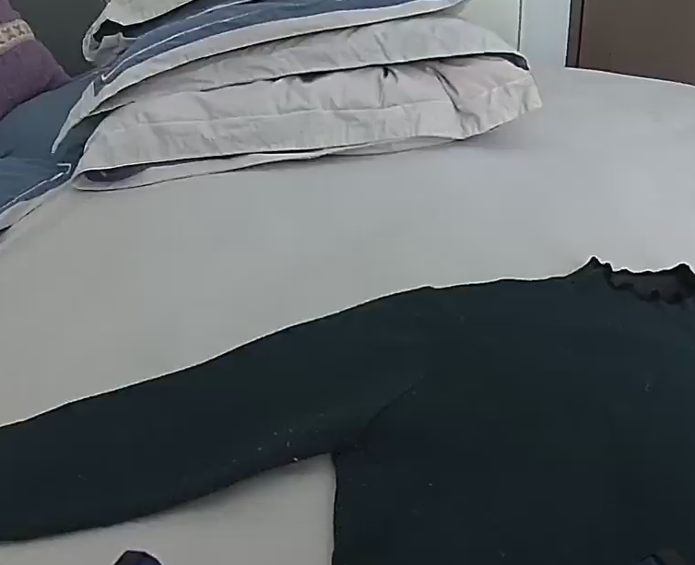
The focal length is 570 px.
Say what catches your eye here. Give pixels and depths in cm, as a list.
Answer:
- folded duvet [304, 64]: 79.3 cm
- dark green sweater [627, 488]: 27.4 cm

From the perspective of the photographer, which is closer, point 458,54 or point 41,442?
point 41,442

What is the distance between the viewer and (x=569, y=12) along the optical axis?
7.932ft

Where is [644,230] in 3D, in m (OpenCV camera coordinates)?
(0.322, -0.068, 0.564)

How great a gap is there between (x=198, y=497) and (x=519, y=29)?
2778mm

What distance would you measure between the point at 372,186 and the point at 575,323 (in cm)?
34.6

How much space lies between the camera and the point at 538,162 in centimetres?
73.5

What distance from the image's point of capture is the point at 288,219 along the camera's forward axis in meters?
0.627

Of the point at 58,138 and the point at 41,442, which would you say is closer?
the point at 41,442

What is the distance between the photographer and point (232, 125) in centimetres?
78.2

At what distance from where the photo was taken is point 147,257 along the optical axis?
58.7cm

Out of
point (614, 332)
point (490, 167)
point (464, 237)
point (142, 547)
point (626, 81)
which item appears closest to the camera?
point (142, 547)

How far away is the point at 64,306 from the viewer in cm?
52.3

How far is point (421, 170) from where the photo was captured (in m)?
0.722

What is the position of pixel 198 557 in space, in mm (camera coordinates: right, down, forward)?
(-85, 146, 277)

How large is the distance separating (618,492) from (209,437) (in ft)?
0.811

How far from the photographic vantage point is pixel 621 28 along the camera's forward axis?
2.349 metres

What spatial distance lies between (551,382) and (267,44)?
0.668 metres
